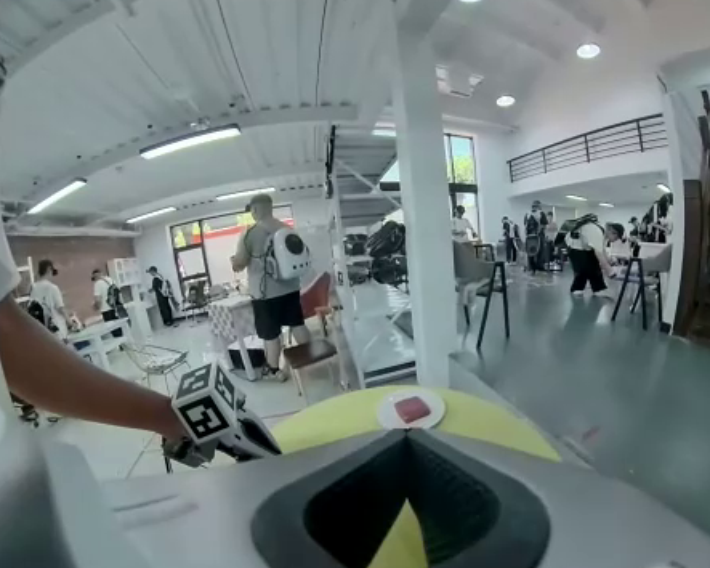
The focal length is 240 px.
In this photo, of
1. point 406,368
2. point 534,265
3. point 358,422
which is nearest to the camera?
point 358,422

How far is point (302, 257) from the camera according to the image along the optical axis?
79.52 inches

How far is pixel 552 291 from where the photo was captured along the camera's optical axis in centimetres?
260.0

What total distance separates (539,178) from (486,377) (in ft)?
21.991

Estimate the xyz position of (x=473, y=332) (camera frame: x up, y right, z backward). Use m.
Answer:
(-0.403, 0.982, -1.821)

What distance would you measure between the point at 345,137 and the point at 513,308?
227.7cm

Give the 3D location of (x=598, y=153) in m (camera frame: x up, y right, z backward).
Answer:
(3.162, 5.140, -3.389)

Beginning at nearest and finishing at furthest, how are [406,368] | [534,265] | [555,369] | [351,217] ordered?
[555,369], [406,368], [351,217], [534,265]

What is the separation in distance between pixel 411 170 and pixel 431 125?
1.086ft

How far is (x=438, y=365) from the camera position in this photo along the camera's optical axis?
5.041 feet

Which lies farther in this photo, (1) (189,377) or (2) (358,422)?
(2) (358,422)

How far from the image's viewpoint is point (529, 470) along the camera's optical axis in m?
0.049

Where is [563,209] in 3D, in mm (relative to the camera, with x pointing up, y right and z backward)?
(2388, 5901, -5331)

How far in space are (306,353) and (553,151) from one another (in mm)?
7213

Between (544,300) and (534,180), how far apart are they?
5.077 m

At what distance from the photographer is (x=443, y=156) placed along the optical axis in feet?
4.380

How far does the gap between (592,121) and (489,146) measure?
2832mm

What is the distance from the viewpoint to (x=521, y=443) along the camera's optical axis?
1.010ft

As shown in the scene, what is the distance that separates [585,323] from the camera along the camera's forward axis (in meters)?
1.517

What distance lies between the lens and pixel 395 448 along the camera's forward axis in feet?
0.289

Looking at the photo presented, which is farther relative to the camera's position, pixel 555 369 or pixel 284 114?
pixel 284 114

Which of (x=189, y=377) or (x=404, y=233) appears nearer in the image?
(x=189, y=377)

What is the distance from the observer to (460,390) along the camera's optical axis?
1.396 metres
